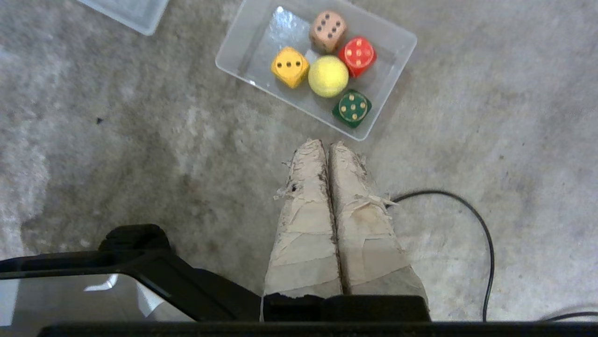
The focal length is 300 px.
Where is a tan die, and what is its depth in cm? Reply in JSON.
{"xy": [328, 31], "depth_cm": 47.1}
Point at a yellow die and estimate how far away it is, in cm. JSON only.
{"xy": [289, 67], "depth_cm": 47.7}
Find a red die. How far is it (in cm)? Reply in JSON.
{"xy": [358, 56], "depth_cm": 46.9}
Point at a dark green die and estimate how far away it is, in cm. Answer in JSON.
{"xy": [352, 108], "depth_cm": 47.4}
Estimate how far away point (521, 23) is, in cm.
49.8
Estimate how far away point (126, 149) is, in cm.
56.3
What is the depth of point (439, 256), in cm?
53.6
